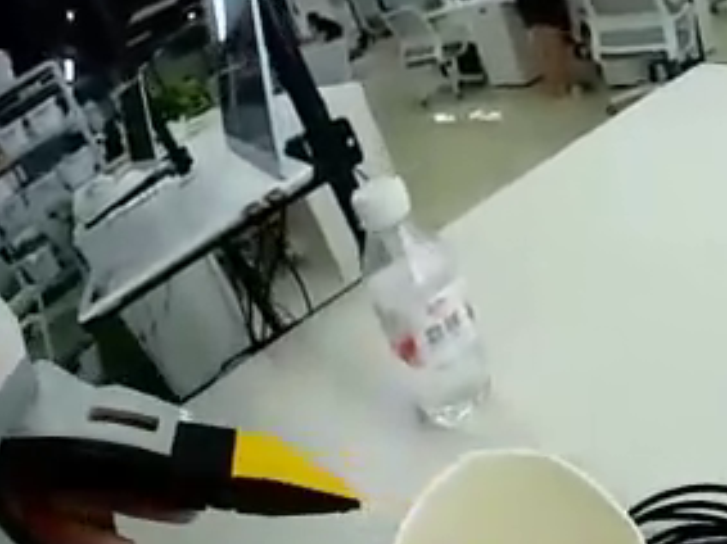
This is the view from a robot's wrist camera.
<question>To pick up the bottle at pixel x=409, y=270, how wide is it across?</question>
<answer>2.1 in</answer>
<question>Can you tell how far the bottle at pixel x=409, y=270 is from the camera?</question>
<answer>12.2 in</answer>
